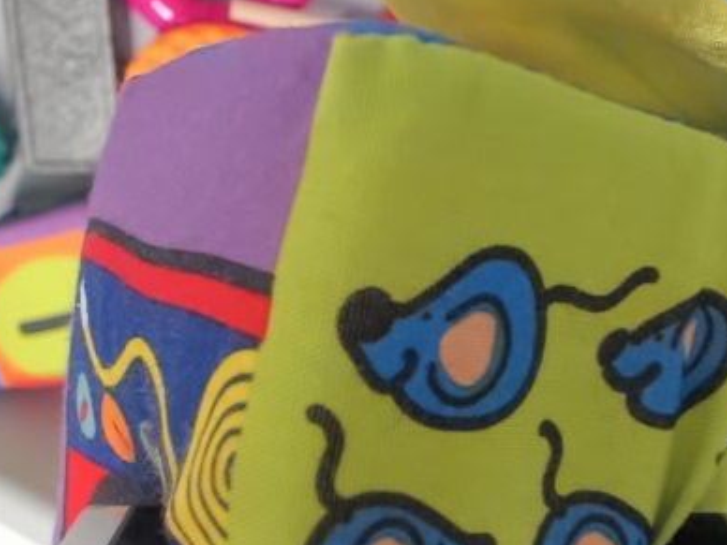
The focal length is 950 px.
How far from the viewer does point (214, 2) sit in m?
0.48

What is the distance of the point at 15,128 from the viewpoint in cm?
52.4

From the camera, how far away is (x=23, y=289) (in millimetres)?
472

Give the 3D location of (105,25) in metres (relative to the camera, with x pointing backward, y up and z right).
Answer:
(-0.481, 0.121, -0.125)

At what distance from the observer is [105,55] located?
485 mm

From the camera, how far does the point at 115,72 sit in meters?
0.49

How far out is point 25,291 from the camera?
472 millimetres

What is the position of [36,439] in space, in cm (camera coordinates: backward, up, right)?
(-48.5, -8.3, -16.1)

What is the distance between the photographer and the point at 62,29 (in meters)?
0.48

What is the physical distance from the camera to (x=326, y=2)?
49.2 centimetres

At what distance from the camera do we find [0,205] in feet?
1.75

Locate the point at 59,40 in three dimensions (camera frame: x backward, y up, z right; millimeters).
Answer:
(-485, 114, -149)
